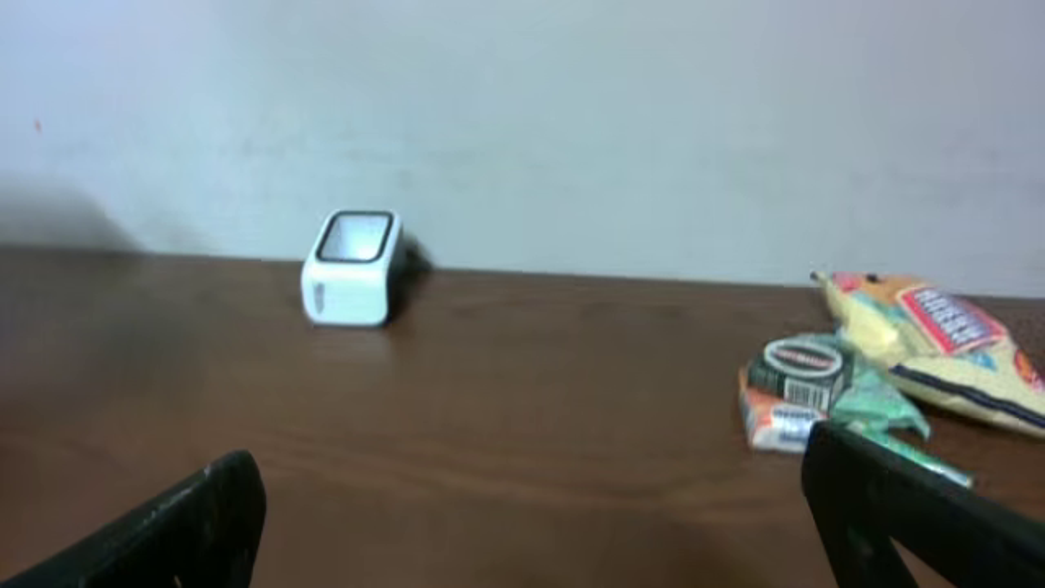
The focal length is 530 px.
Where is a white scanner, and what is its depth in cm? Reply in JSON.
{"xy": [353, 267], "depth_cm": 53.3}
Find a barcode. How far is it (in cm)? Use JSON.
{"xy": [802, 396], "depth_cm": 39.7}
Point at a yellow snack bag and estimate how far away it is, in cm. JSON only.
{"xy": [944, 350], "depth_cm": 43.5}
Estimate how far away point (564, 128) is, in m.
0.58
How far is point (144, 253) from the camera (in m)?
0.71
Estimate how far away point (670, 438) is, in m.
0.41
